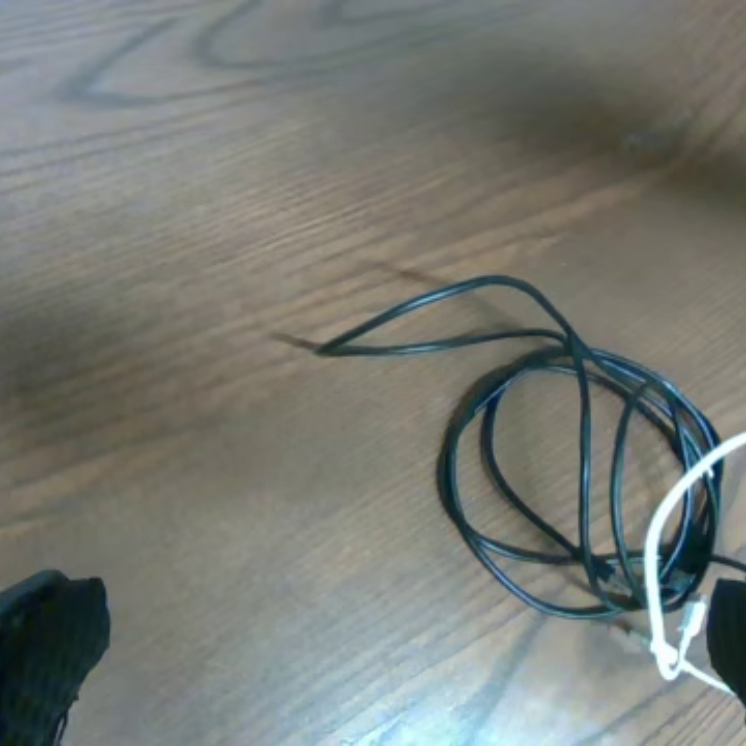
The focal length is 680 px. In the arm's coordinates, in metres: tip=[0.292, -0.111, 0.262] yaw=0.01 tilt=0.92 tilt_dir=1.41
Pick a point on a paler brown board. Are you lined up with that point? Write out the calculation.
Paler brown board: pixel (88, 189)
Spot straight below the gripper: (295, 669)
Gap right in the picture ≈ -0.149 m
Gap up in the picture ≈ 0.271 m
Picture right, in the arm's axes = (cos(yaw), sin(yaw)) = (cos(0.01), sin(0.01)) = (1.000, 0.010)
Picture up, in the arm's axes = (-sin(yaw), cos(yaw)) = (-0.010, 1.000)
Move = gap right × picture right + gap up × picture up = -0.149 × (1.000, 0.010) + 0.271 × (-0.010, 1.000) = (-0.152, 0.270) m
Target = tip + move = (0.292, -0.111) + (-0.152, 0.270) = (0.140, 0.159) m
Length of the move = √((-0.152)² + 0.270²) = 0.310 m
Lined up (within 0.02 m)? 0.310 ≥ 0.02, so no
